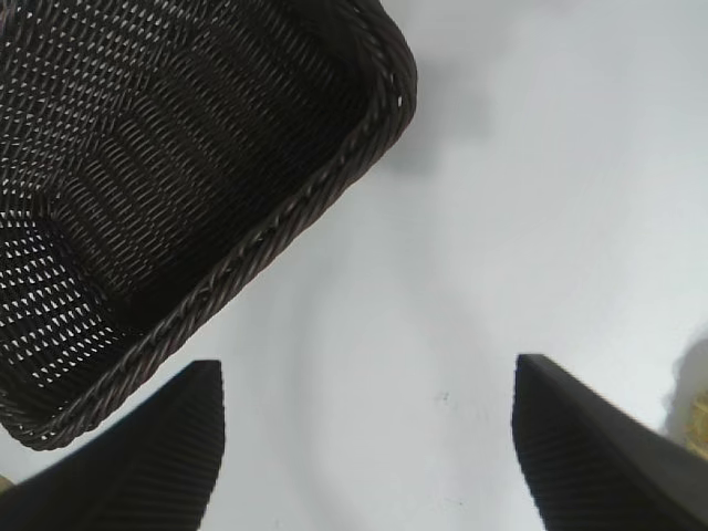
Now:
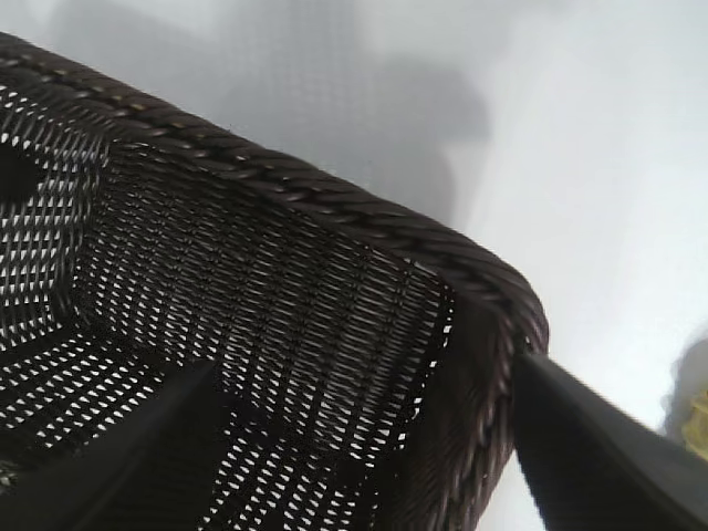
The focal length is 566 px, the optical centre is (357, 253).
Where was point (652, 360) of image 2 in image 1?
[653, 359]
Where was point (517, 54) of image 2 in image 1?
[520, 53]
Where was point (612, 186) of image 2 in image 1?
[614, 185]
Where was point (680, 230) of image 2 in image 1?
[682, 230]
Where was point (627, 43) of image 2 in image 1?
[631, 42]
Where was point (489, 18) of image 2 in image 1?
[493, 16]
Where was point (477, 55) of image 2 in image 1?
[480, 54]
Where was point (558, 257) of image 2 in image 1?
[560, 256]
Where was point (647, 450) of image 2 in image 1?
on the gripper
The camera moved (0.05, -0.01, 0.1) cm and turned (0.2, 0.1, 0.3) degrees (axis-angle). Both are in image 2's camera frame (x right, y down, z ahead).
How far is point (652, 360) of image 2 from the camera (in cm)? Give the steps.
Match in image 1: (653, 359)
Lens distortion: small
Without the rotation = (653, 359) rotated by (-0.2, -0.1, -0.3) degrees = (652, 359)
Shift in y = 359 - 360 = -1 px, too small to triangulate
Depth ≈ 31.1 cm
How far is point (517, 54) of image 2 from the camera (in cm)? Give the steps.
Match in image 1: (520, 53)
Lens distortion: small
Without the rotation = (520, 53) rotated by (-0.2, -0.1, -0.3) degrees = (518, 54)
Shift in x = 518 - 517 = 1 px, too small to triangulate
Depth ≈ 33.4 cm
